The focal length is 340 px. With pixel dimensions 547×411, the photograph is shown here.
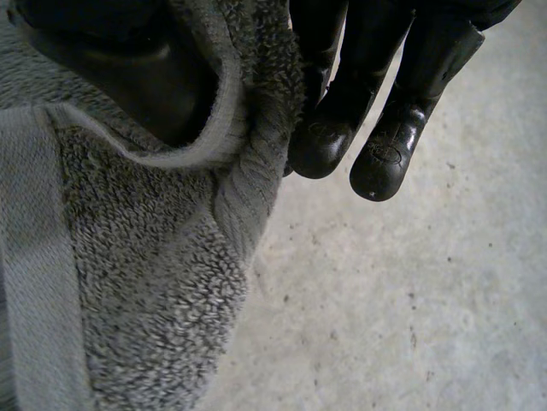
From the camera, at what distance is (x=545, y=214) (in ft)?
0.978

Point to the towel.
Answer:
[146, 258]

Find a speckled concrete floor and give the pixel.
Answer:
[410, 309]
